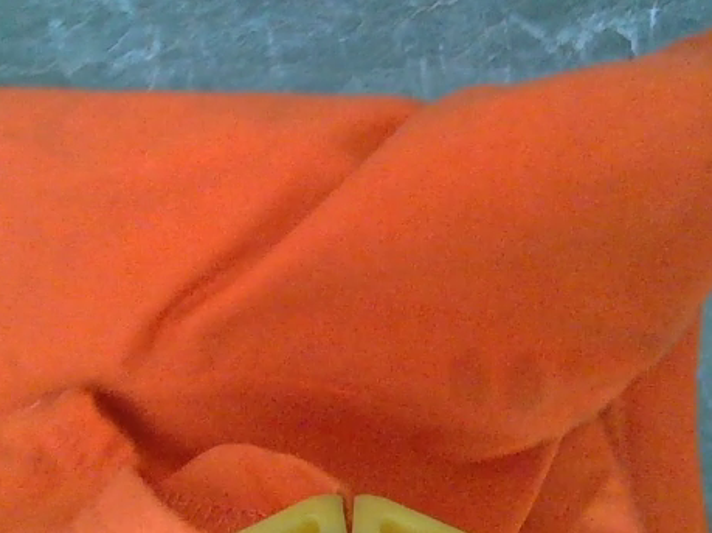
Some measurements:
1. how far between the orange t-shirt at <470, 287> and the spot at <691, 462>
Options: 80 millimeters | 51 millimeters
80 millimeters
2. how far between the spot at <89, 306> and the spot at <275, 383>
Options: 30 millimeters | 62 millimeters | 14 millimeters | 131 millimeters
62 millimeters
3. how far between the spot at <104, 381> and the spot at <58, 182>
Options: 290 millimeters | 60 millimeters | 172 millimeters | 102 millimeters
60 millimeters
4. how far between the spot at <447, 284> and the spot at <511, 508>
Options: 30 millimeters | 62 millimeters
62 millimeters
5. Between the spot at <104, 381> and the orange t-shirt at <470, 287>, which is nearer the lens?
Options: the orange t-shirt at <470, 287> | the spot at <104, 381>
the orange t-shirt at <470, 287>
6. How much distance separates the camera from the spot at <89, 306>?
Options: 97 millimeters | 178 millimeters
178 millimeters
